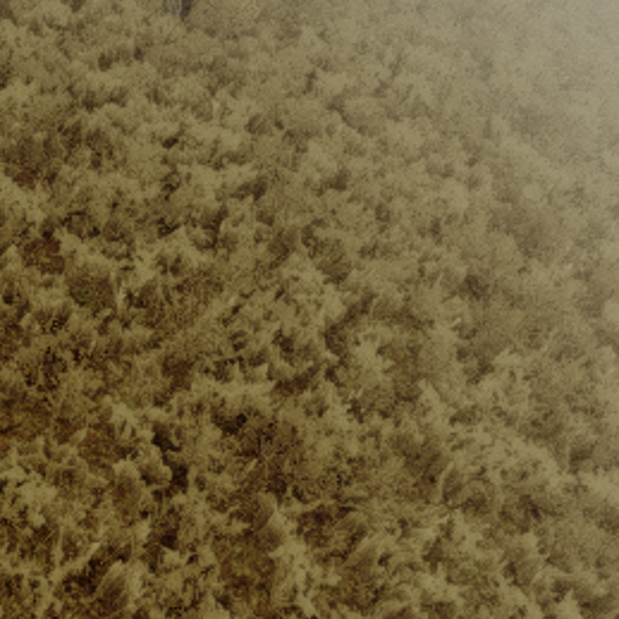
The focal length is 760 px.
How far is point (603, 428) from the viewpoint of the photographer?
25.3 feet

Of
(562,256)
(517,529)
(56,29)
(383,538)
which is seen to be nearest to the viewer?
(383,538)

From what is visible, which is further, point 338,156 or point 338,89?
point 338,89

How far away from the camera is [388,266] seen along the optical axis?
7674 mm

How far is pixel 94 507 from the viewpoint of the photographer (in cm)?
548

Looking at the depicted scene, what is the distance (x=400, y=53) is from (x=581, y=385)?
6.15 meters

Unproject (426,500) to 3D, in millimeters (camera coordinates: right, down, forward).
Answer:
(934, 1526, 6808)

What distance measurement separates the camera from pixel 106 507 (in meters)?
5.52

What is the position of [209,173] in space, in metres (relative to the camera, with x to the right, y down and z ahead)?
(-1.01, -1.38, 7.46)

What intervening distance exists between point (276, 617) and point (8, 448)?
2183 mm

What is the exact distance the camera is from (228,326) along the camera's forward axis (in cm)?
640

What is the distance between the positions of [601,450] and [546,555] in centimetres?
162

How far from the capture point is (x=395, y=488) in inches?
237

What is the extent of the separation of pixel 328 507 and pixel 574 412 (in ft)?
10.7

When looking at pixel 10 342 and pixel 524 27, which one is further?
pixel 524 27

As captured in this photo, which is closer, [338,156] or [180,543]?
[180,543]

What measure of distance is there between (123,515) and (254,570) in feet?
3.31

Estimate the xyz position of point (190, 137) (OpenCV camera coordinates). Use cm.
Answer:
(-128, -185, 789)

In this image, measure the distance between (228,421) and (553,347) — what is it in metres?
3.44

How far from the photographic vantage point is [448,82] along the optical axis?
36.1 ft

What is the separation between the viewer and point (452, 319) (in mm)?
8222

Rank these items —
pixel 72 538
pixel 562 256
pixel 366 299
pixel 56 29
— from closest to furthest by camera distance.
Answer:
pixel 72 538, pixel 366 299, pixel 56 29, pixel 562 256

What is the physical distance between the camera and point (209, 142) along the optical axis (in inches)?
309
